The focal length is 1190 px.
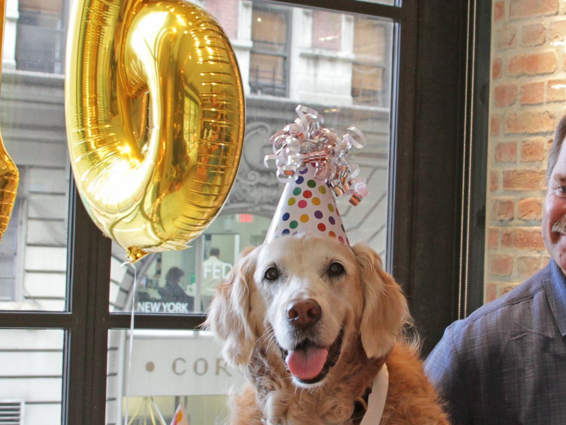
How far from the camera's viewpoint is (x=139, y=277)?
3.12 m

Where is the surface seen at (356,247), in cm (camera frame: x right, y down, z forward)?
(14, 7, 220)

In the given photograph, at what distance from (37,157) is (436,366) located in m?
1.25

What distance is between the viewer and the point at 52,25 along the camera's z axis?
302cm

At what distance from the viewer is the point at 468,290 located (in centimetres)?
348

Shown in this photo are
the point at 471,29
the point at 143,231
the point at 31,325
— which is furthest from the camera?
the point at 471,29

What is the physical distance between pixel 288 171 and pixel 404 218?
183 cm

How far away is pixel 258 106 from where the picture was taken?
333 centimetres

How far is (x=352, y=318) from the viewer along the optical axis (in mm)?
2075

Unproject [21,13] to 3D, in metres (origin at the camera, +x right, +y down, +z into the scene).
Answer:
(-0.64, -0.49, 3.00)

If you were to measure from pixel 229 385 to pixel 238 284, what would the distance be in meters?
1.09

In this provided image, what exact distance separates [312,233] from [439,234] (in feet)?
5.36

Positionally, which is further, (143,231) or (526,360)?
(526,360)

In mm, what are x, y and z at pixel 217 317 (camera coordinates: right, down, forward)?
(-120, 194, 2235)

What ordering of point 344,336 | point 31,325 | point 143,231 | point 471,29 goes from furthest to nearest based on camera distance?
1. point 471,29
2. point 31,325
3. point 344,336
4. point 143,231

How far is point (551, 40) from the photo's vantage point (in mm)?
3301

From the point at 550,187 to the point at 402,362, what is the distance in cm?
52

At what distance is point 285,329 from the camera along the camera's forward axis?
80.6 inches

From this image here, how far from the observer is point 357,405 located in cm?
202

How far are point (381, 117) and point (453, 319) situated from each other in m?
0.63

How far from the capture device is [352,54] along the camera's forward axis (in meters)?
3.43

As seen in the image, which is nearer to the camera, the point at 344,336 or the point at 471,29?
the point at 344,336
